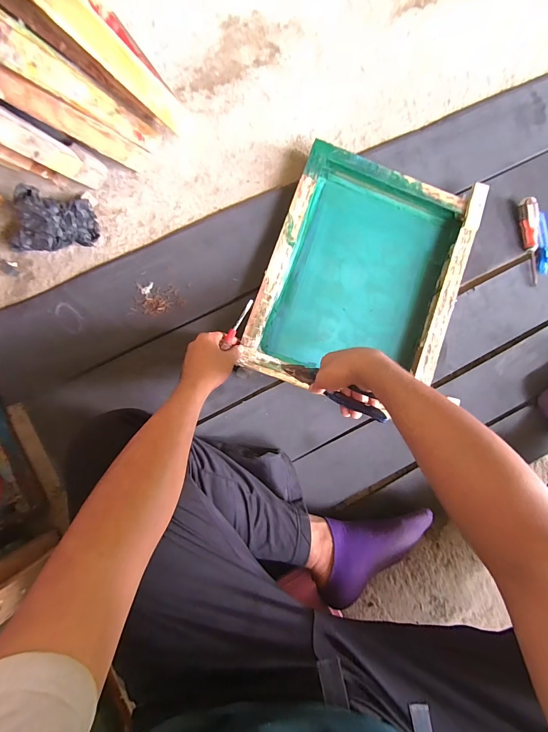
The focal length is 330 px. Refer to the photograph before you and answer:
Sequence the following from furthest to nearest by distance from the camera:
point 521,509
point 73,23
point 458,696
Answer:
1. point 458,696
2. point 73,23
3. point 521,509

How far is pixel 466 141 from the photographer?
70.3 centimetres

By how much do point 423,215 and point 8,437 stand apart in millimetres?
871

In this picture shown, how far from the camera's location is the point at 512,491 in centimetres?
26.7

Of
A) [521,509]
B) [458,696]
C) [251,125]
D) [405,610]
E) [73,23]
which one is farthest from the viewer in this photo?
[251,125]

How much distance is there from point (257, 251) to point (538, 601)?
58.6cm

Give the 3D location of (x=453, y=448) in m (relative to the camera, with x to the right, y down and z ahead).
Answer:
(0.168, 0.077, 0.306)

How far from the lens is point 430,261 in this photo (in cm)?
65.3

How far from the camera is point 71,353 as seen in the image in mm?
580

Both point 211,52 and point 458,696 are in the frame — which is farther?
point 211,52

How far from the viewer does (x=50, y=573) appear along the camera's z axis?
289 mm

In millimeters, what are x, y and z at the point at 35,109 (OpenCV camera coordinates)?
(-316, -339, 433)

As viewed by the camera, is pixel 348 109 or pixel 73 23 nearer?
pixel 73 23

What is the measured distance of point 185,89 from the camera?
66.3 centimetres

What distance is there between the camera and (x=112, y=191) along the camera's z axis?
0.631 meters

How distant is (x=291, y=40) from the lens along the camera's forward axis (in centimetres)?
69.2

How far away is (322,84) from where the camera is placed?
690mm

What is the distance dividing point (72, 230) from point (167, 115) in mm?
249

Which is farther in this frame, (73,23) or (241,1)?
(241,1)

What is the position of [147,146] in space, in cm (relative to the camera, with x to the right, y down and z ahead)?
(-23.9, -41.6, 62.3)

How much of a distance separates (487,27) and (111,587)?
119.5 cm

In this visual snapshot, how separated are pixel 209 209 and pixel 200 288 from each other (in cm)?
16.6

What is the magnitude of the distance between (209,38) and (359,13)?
334 mm
